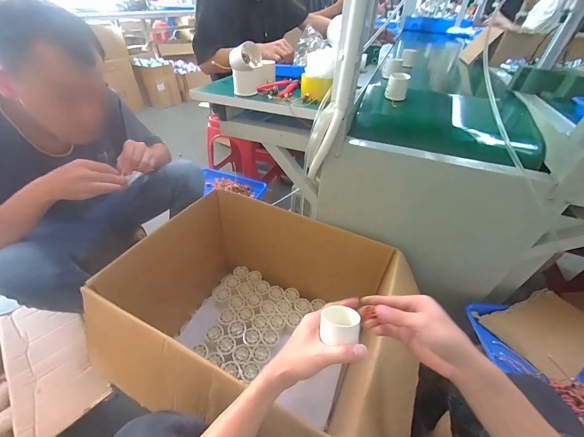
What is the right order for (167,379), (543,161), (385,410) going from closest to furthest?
1. (385,410)
2. (167,379)
3. (543,161)

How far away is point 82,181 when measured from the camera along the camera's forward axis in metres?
0.54

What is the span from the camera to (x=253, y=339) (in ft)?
2.60

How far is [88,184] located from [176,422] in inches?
19.04

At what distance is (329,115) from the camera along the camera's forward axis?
0.54 m

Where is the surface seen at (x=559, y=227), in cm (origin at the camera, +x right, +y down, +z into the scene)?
(52.4, 1.7, 50.6)

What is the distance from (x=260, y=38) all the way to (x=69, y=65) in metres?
0.78

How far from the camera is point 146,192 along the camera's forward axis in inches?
34.59

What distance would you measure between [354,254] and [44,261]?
767 mm

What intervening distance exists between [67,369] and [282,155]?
0.74 metres

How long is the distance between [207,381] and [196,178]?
1.972ft

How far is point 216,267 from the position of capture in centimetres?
95.6

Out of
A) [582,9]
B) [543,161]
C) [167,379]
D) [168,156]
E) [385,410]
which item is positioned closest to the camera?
[385,410]

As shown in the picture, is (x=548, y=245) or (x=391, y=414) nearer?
(x=391, y=414)

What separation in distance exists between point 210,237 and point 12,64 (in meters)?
0.57

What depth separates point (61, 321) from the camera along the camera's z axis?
28.35 inches

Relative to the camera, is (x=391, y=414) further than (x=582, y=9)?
No

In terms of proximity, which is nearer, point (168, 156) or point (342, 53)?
point (342, 53)

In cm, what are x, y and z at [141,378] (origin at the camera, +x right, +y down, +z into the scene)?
(-29.2, 31.1, 50.3)

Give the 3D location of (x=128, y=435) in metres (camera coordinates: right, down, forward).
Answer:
(-0.207, 0.276, 0.328)

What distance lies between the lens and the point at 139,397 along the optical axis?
521 millimetres

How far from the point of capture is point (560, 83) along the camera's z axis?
670 mm

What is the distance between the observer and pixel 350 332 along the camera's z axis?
33.8 centimetres
